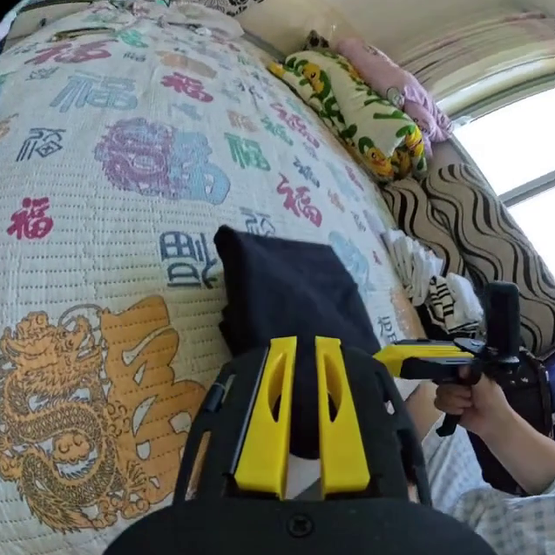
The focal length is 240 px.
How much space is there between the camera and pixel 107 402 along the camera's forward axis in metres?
0.135

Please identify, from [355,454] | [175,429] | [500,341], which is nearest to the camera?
[355,454]

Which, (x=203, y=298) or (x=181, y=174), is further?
(x=181, y=174)

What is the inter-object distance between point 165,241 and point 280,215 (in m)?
0.196

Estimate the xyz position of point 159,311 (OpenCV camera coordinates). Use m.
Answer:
(-0.100, 0.025, 0.196)

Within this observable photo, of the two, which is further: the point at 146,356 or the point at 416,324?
the point at 416,324

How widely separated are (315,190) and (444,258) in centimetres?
73.4

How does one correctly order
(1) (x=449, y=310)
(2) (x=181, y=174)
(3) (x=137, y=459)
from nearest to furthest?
(3) (x=137, y=459)
(2) (x=181, y=174)
(1) (x=449, y=310)

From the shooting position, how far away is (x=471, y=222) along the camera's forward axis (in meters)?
0.855

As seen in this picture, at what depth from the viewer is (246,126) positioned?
459mm

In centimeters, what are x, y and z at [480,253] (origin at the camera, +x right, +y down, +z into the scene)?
(83.6, -14.7, 81.2)

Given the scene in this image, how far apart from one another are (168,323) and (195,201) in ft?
0.494

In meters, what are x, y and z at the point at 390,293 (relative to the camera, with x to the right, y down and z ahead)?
(0.274, 0.030, 0.554)

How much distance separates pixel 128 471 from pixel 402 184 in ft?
4.371

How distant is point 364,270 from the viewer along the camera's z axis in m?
0.501

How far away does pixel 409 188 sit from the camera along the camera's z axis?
1051 millimetres

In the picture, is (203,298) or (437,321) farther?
(437,321)

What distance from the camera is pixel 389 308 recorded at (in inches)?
20.07

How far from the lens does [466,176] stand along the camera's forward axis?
0.917 metres

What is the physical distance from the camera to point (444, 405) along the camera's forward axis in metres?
0.211

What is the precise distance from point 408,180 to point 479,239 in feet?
1.468

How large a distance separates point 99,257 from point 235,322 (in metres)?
0.132

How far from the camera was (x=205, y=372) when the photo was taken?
19.4 cm
